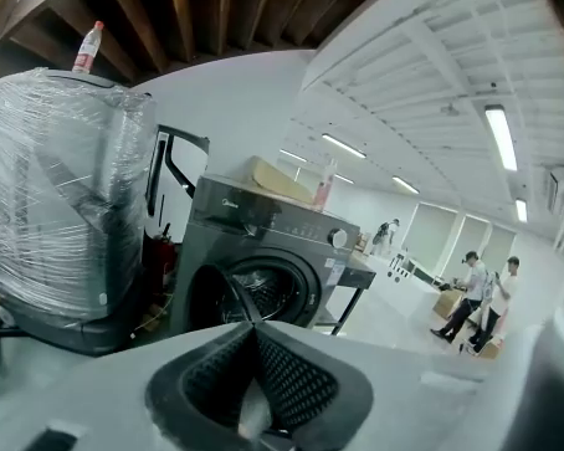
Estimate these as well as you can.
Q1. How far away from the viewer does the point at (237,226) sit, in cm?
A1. It's 54 cm away.

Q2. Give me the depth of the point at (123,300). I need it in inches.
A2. Looks like 24 in.

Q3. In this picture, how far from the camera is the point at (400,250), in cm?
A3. 558 cm from the camera.

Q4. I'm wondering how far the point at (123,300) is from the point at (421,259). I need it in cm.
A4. Around 693 cm.

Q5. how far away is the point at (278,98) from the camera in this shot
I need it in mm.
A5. About 1780 mm from the camera.

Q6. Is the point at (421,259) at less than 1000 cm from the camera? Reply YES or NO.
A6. YES

